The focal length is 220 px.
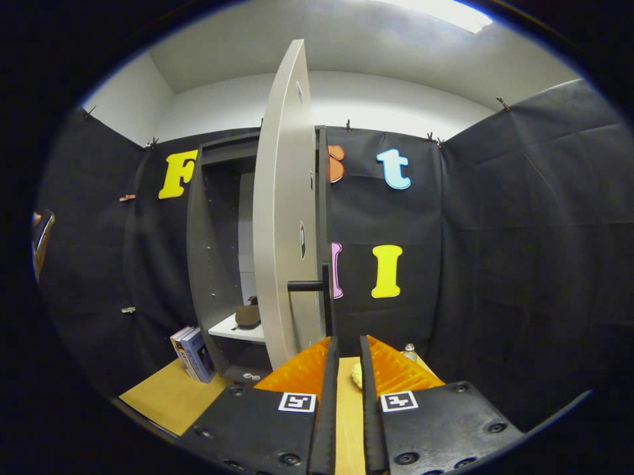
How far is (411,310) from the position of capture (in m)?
1.109

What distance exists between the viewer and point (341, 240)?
1137mm

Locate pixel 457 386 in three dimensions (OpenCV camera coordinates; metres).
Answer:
(0.053, 0.070, 0.052)

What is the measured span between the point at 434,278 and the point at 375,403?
1.267m

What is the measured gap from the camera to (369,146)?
117.3cm

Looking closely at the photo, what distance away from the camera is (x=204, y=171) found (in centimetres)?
56.6

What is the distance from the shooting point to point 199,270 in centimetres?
54.7

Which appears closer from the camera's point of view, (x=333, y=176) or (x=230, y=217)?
(x=230, y=217)

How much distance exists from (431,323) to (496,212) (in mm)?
852

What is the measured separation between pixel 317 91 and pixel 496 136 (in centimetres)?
125.8

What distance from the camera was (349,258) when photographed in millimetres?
1131

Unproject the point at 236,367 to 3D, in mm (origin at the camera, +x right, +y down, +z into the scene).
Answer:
(-296, 493, 574)

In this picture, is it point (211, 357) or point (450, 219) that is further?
point (450, 219)

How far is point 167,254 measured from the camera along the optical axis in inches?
35.24

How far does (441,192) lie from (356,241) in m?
0.651

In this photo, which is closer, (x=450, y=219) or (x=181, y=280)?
(x=181, y=280)

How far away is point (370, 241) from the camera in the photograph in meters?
1.135

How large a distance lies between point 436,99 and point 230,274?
81.62 inches

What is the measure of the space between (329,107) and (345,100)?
0.156 meters

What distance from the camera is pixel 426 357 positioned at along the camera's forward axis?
1.118 metres

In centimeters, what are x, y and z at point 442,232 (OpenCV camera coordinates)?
(74.4, -4.1, 114.4)
